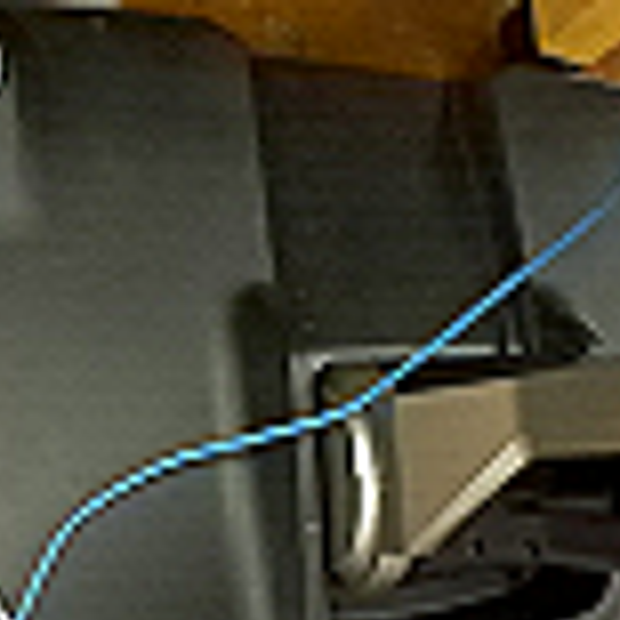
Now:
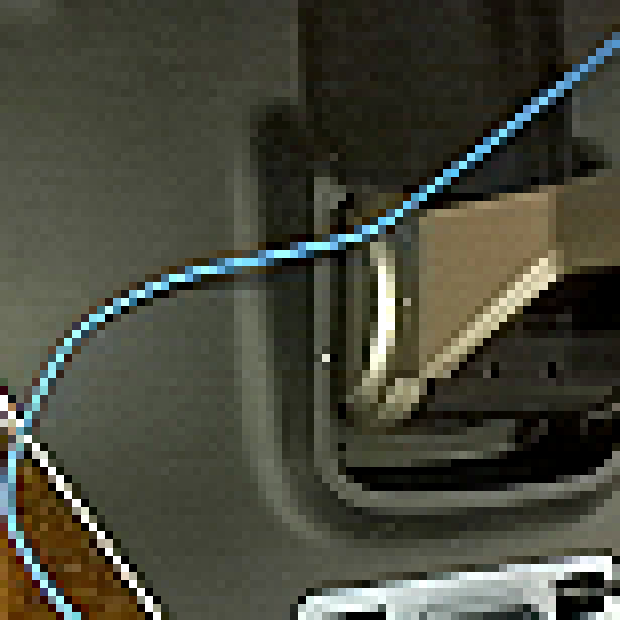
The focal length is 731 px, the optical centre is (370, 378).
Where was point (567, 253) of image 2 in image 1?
[534, 440]
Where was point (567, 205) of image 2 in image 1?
[530, 397]
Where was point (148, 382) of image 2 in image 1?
[138, 569]
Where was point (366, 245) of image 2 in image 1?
[345, 422]
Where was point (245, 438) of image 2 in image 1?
[237, 617]
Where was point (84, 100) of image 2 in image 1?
[67, 302]
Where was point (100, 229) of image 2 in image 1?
[86, 422]
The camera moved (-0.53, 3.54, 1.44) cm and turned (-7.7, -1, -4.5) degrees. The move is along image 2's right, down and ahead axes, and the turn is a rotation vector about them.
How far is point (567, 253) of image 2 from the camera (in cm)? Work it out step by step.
In image 1: (534, 440)
Lens distortion: small
With the camera's turn undone = (534, 440) rotated by (7.7, 1, 4.5) degrees = (545, 355)
Shift in y = 355 - 253 = 102 px
Pixels from centre = 355 - 378 = -23 px
Depth = (focal length · move down - pixels from centre · move ahead) / shift = (731 · 3.54 - (-23) · 1.44) / 102 = (2587.74 - (-33.12)) / 102 = 2620.86 / 102 = 25.7 cm
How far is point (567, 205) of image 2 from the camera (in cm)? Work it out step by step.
In image 1: (530, 397)
Lens distortion: small
With the camera's turn undone = (530, 397) rotated by (7.7, 1, 4.5) degrees = (546, 312)
Shift in y = 312 - 205 = 107 px
Pixels from centre = 312 - 378 = -66 px
Depth = (focal length · move down - pixels from centre · move ahead) / shift = (731 · 3.54 - (-66) · 1.44) / 107 = (2587.74 - (-95.04)) / 107 = 2682.78 / 107 = 25.1 cm
